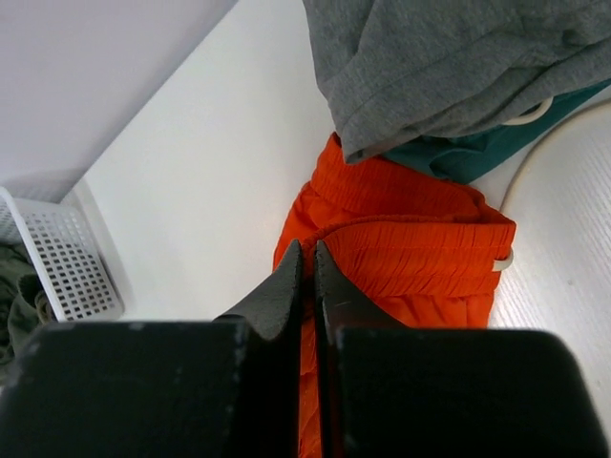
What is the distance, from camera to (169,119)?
19.38 inches

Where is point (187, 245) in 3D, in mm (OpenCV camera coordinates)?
(-146, 8, 490)

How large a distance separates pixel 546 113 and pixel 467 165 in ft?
0.213

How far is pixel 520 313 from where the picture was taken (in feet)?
1.015

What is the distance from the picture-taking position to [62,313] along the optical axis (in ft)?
1.663

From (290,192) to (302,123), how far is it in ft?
0.242

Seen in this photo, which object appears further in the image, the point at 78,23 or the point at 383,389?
the point at 78,23

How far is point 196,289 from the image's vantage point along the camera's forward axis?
487mm

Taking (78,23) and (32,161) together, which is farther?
(32,161)

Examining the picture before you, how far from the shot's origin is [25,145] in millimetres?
442

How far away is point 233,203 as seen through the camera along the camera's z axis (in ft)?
1.471

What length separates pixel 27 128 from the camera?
41.9cm

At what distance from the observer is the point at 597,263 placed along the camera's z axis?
0.281m

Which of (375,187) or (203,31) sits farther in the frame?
(203,31)

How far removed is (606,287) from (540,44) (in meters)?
0.187

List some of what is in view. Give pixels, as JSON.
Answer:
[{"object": "gathered waistband", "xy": [420, 257]}]

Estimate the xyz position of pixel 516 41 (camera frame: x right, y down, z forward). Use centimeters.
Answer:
(13.0, -11.9, 21.9)
